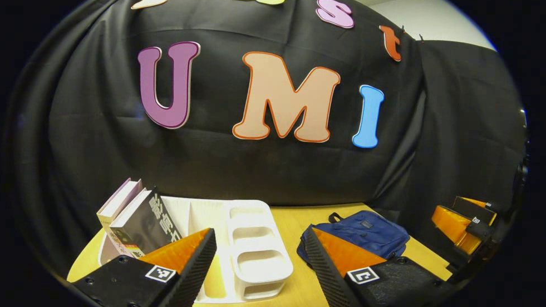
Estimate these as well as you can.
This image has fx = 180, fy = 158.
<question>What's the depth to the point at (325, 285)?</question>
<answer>Approximately 75 millimetres.</answer>
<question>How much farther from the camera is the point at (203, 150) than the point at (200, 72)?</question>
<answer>Approximately 109 millimetres.</answer>
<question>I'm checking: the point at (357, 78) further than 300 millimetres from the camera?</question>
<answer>Yes.</answer>
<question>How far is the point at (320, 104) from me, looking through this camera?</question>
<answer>Approximately 540 millimetres.</answer>
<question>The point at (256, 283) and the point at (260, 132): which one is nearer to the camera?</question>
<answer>The point at (256, 283).</answer>
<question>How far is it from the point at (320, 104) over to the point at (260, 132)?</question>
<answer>Approximately 220 millimetres.</answer>
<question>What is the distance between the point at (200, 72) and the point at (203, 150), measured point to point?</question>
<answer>Approximately 274 millimetres.</answer>
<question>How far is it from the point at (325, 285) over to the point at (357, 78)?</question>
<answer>Approximately 674 millimetres.</answer>
